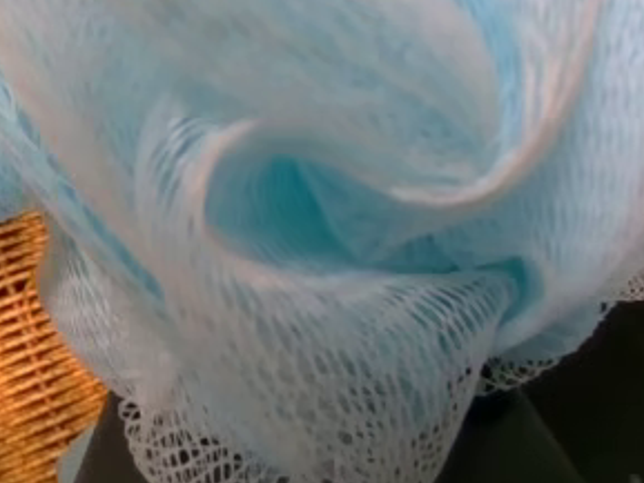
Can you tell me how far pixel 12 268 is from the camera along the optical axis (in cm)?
25.6

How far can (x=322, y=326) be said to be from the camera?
67 millimetres

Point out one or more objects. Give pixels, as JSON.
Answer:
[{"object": "sponge", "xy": [301, 123]}]

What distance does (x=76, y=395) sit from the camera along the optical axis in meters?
0.247

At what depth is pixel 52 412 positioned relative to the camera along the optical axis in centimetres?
24.3

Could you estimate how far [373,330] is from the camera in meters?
0.068

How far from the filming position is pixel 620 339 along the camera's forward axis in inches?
12.44

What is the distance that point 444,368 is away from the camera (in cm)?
7.1

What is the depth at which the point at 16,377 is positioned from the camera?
0.244 m
